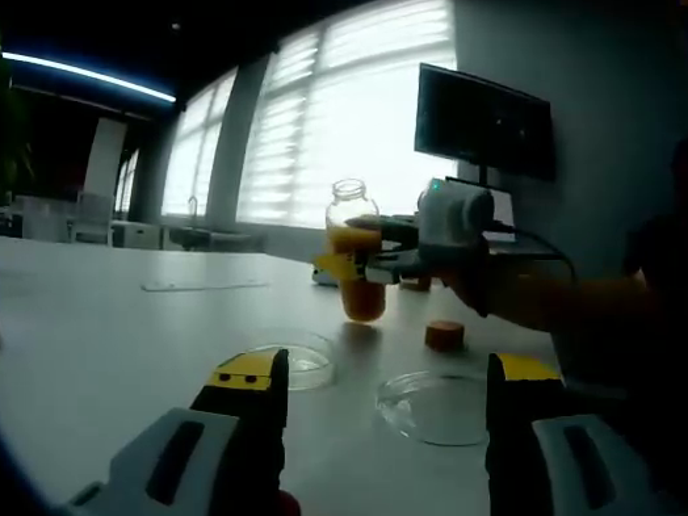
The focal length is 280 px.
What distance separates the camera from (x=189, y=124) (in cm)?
321.2

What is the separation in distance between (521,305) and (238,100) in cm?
309.9

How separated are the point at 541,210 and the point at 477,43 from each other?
3.413 feet

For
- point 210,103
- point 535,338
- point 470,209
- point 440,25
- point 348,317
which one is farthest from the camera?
point 210,103

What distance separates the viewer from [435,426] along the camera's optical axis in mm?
174

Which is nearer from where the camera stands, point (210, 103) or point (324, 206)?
point (324, 206)

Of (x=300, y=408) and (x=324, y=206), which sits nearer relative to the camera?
(x=300, y=408)

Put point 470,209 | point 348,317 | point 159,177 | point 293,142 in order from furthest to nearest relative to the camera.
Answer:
point 159,177 > point 293,142 > point 348,317 > point 470,209

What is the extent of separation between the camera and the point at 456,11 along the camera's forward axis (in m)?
1.15

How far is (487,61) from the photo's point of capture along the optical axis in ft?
3.52

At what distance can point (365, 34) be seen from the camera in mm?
1577

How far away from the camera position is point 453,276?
11.48 inches

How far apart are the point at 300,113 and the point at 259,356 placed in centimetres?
215.2

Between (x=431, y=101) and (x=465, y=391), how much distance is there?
948mm

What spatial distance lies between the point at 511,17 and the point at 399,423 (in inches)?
77.01

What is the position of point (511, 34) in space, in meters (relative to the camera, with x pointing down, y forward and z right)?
(-1.262, 0.970, 0.904)

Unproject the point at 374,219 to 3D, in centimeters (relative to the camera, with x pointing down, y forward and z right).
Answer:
(-4.6, 33.4, 3.7)

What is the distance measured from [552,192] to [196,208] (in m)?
3.23

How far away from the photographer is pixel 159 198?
362.4cm

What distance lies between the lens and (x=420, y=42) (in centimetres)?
133.6

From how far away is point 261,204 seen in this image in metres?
2.11

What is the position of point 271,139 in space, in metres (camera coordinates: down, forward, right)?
(-0.950, 2.088, -0.621)

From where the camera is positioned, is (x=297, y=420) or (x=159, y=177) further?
(x=159, y=177)
